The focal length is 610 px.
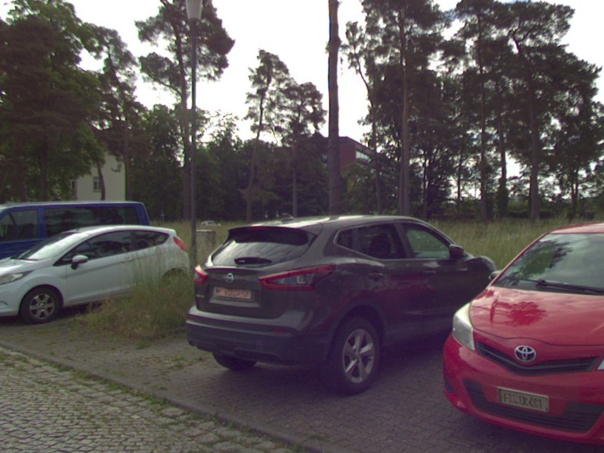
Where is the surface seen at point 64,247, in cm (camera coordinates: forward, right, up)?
(1023, -386, -33)

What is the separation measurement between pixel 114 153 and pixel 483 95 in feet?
152

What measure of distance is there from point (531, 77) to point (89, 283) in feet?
140

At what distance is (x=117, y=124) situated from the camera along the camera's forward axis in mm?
73847

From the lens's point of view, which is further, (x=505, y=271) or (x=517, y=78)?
(x=517, y=78)

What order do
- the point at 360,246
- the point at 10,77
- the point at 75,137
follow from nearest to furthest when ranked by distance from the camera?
the point at 360,246, the point at 10,77, the point at 75,137

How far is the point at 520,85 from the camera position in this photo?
50979mm

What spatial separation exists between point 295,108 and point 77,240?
6044 cm

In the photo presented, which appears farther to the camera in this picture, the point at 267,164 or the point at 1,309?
the point at 267,164

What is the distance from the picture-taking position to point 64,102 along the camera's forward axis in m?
36.4

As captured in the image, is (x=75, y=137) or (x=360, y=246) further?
(x=75, y=137)

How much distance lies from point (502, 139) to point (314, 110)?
23.6 meters

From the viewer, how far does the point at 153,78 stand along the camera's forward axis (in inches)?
2578

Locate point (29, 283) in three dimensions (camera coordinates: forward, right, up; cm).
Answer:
(971, -420, -86)

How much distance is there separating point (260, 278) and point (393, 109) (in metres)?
48.8

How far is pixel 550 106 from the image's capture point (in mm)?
47661

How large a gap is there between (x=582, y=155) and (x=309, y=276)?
152 feet

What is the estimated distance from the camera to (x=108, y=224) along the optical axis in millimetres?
11236

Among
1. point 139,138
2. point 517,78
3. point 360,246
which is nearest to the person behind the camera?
point 360,246

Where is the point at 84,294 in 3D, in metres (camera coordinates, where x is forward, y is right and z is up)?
(10.36, -3.59, -1.08)

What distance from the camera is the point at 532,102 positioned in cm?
4815

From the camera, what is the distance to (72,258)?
10.2 m

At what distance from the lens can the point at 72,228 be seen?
1130 centimetres
